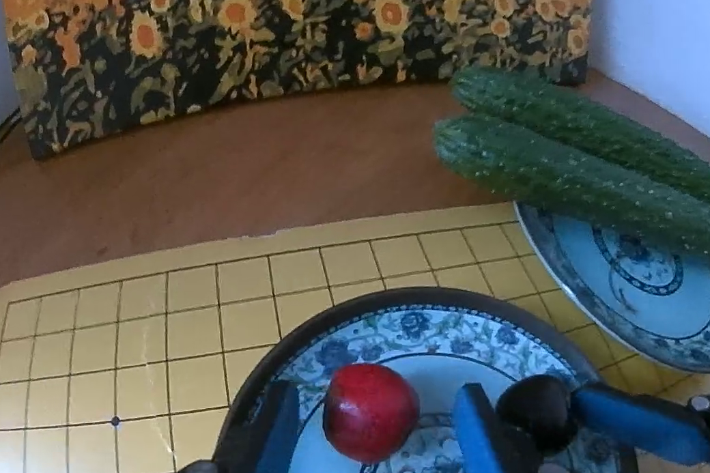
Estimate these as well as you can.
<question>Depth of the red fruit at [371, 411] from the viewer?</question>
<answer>approximately 4.5 in</answer>
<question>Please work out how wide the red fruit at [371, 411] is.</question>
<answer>approximately 1.1 in</answer>
